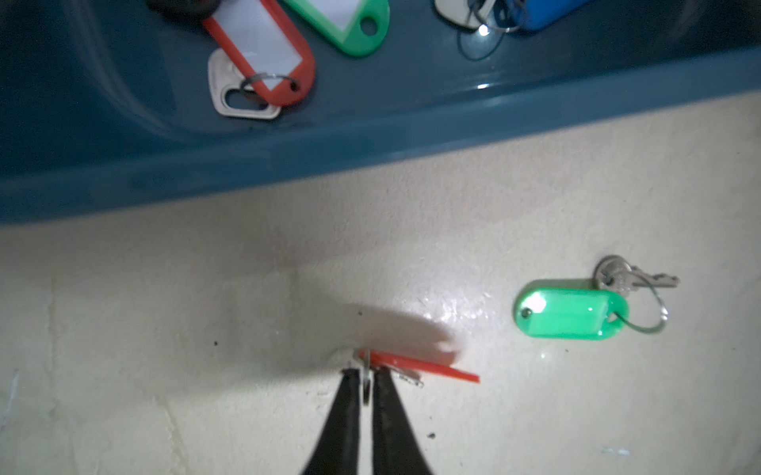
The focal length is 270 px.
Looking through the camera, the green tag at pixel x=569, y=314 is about 0.111 m away.
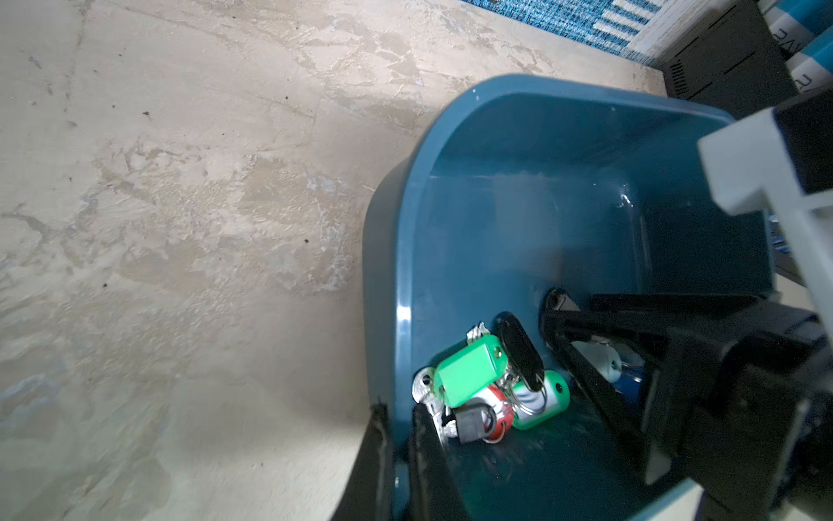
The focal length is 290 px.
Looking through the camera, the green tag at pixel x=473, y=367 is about 0.158 m away.
